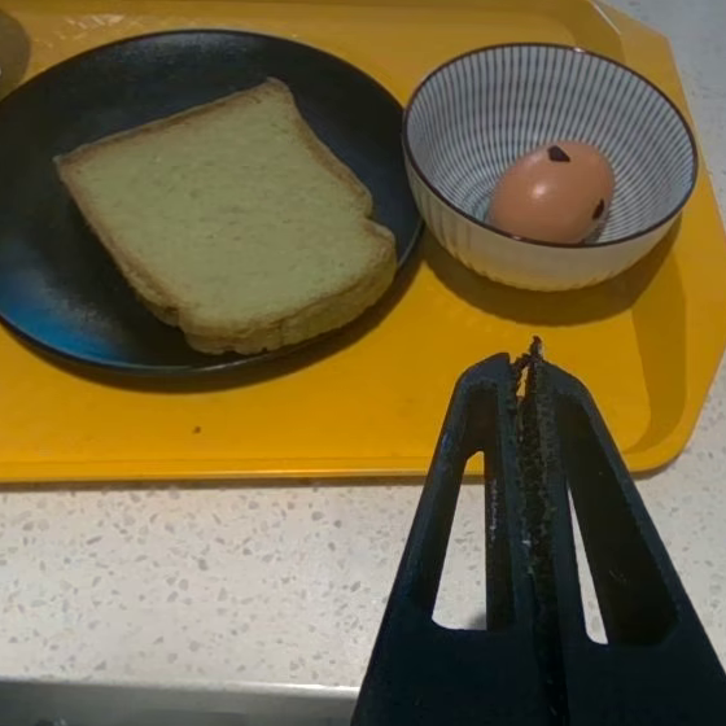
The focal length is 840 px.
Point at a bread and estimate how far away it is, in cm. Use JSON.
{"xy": [222, 202], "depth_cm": 33.2}
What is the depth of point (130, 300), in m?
0.338
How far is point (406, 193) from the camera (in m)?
0.371
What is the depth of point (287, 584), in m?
0.301
